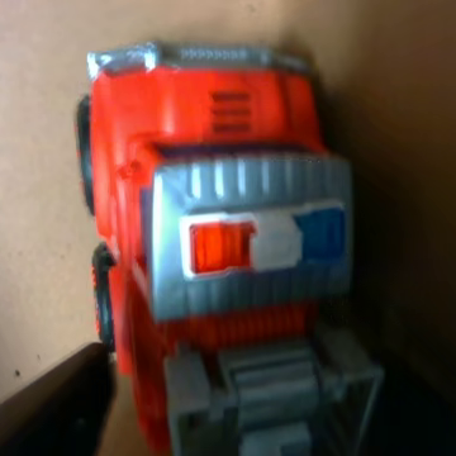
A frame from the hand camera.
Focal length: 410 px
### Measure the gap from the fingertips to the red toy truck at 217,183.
I'd put it at 4.9 centimetres.

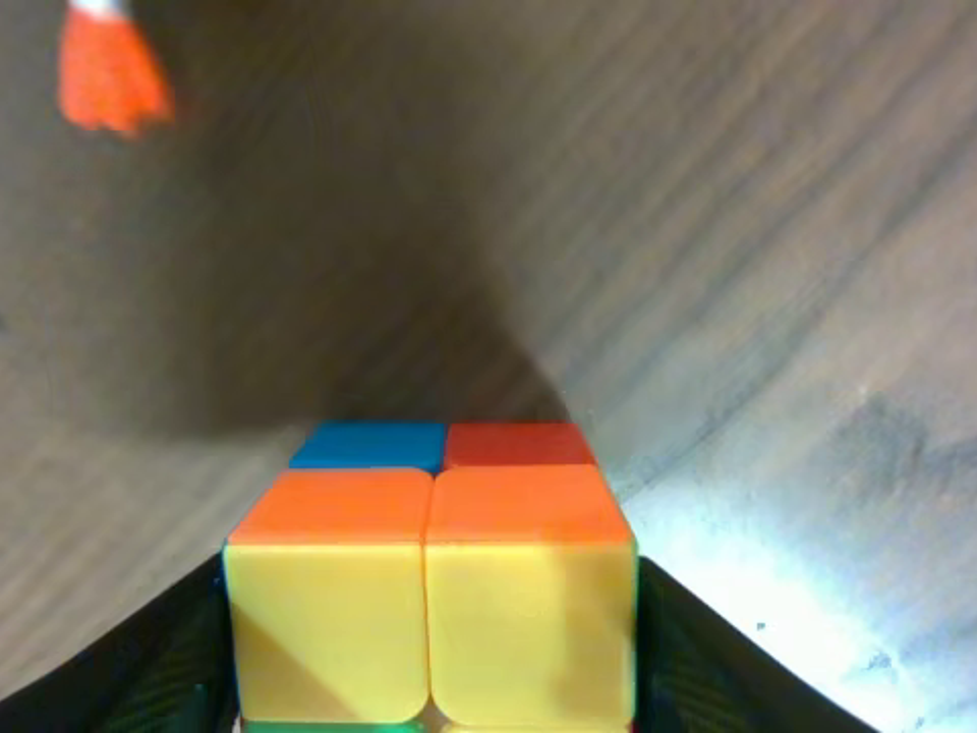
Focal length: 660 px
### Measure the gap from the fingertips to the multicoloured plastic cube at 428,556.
I'd put it at 2.3 centimetres.

